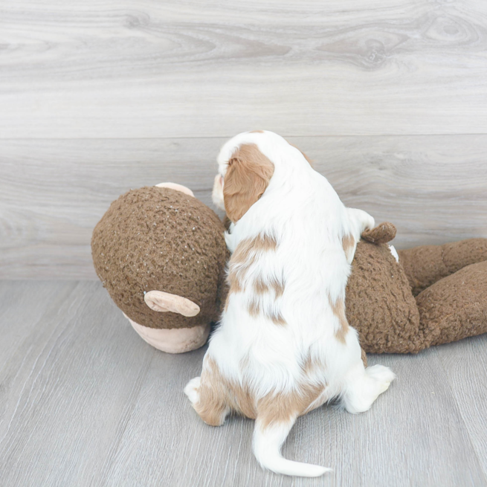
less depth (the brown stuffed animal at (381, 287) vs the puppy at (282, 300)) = puppy
